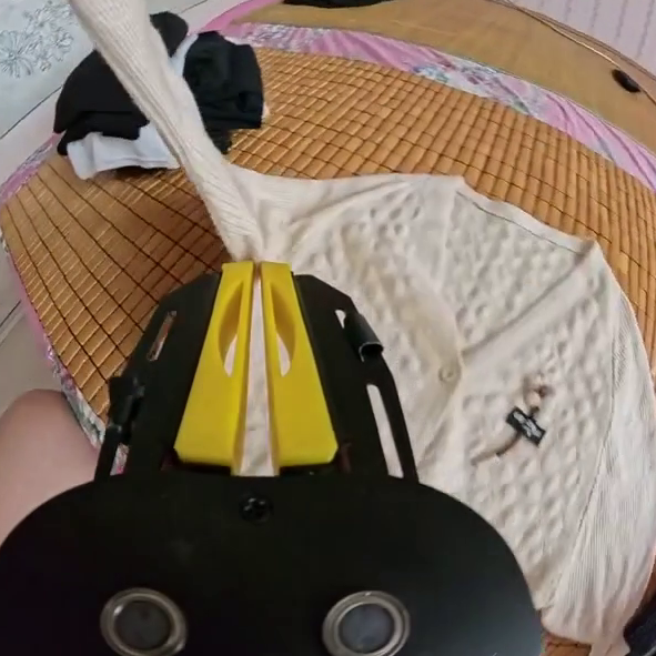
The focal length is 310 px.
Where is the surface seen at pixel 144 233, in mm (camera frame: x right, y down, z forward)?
(-295, -146, 429)

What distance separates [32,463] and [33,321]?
10.65 inches

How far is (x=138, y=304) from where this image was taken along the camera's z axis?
1.276 ft

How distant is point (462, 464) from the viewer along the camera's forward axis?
1.021ft

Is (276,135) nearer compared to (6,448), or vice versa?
(6,448)

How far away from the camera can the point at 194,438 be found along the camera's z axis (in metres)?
0.062

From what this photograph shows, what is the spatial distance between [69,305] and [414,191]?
0.577 meters

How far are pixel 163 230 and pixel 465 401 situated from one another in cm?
48.0

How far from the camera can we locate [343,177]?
451 millimetres

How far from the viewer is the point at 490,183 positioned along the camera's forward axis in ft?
1.453

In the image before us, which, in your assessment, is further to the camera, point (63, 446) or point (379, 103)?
point (379, 103)

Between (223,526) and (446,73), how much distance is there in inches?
33.97

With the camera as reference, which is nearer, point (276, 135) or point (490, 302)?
point (490, 302)

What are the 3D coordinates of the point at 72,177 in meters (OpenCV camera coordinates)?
(-0.592, -0.335, 0.505)

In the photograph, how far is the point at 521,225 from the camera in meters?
0.410

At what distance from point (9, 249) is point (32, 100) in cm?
52.5

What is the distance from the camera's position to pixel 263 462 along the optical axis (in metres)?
0.309

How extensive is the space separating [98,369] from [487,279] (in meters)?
0.541

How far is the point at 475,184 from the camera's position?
1.459 feet

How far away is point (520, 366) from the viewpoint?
1.137ft

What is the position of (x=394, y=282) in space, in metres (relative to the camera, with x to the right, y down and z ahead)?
(0.081, -0.052, 0.374)
